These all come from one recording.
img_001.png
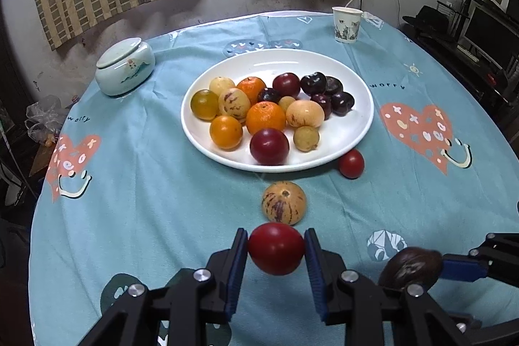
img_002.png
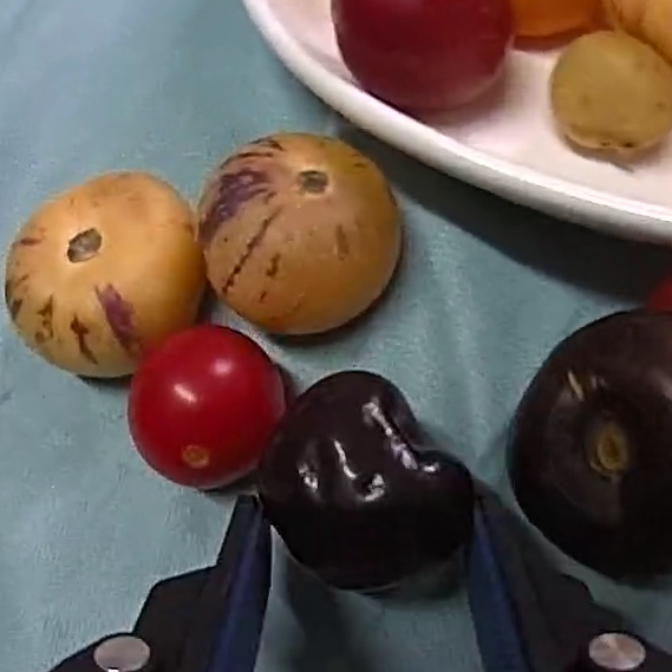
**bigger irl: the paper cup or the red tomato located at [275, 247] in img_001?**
paper cup

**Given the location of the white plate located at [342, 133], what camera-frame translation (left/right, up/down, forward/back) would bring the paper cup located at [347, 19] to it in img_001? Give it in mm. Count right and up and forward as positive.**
-78, -292, -116

